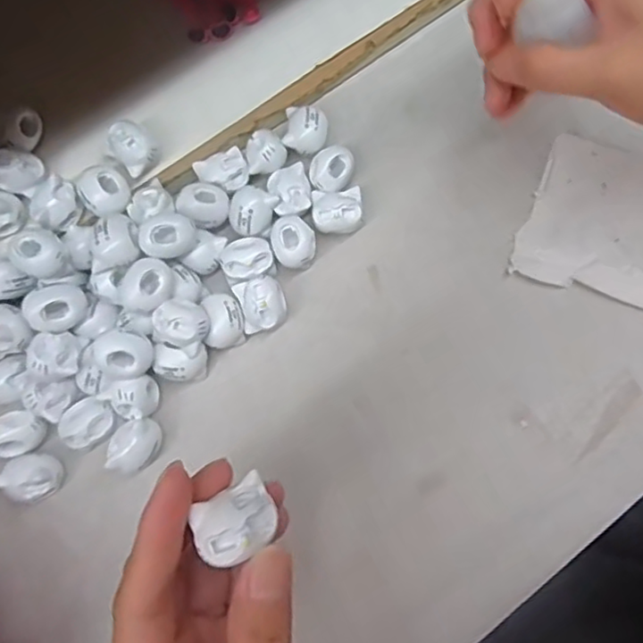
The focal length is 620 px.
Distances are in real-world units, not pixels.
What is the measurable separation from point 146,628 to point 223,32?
27.3 cm

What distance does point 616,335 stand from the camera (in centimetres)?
28.5

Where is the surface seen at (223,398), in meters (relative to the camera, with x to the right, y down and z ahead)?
(-0.046, 0.036, 0.310)

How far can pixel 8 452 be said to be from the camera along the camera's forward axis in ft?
0.984

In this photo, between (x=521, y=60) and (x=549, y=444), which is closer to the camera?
(x=521, y=60)

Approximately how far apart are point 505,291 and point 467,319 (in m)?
0.023

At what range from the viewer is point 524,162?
0.304 m

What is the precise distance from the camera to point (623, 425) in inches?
10.98

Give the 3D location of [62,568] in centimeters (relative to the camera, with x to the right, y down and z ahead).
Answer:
(-11.6, 11.0, 30.7)

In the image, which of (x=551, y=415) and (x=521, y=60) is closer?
(x=521, y=60)

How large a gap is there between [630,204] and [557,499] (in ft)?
0.476

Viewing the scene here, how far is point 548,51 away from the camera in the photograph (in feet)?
0.725

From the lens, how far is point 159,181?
0.310 meters

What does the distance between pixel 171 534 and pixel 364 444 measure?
0.121 meters

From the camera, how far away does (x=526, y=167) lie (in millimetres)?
303

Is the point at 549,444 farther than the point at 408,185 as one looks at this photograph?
No

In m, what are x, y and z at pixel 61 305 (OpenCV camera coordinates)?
(-0.115, -0.008, 0.286)

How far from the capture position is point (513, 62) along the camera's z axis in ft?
0.769

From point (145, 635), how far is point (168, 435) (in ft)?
0.398

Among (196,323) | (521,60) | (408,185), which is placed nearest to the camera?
(521,60)

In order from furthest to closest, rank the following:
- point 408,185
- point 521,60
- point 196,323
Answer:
point 408,185 → point 196,323 → point 521,60

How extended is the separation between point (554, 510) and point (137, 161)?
25.1cm

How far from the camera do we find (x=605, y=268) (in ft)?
0.961
